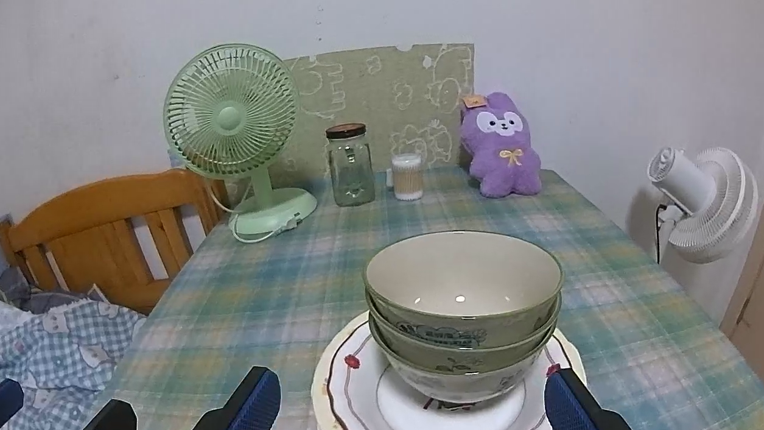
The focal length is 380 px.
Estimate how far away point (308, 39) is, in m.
0.61
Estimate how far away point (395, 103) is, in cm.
69.7
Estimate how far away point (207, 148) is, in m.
0.47
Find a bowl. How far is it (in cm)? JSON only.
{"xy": [462, 289], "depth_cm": 26.8}
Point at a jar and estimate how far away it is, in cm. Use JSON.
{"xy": [347, 151], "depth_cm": 60.5}
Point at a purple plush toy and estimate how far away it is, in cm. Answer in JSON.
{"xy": [497, 140], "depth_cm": 63.4}
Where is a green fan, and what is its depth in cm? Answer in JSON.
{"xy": [229, 107], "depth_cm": 44.7}
